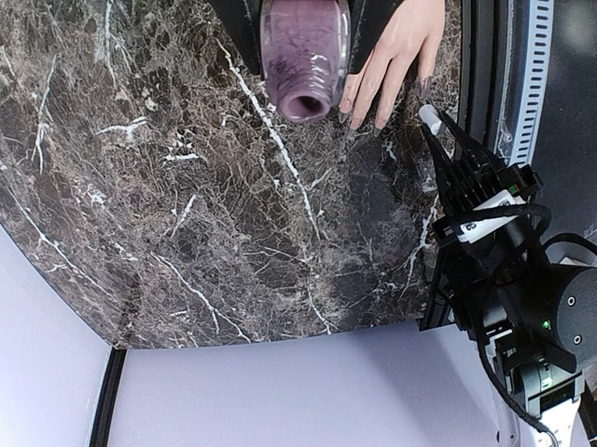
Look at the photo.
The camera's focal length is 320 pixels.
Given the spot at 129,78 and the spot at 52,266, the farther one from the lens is the spot at 52,266.
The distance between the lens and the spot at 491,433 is 43.0 cm.
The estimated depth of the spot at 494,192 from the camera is 16.3 cm.
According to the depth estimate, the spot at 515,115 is 31.9 cm from the camera.
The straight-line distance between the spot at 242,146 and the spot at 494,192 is 25.8 cm.
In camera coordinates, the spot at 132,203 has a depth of 37.4 cm.
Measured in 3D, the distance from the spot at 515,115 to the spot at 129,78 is 44.1 cm.
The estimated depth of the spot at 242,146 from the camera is 33.7 cm.
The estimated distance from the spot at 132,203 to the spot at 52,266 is 26.0 cm.
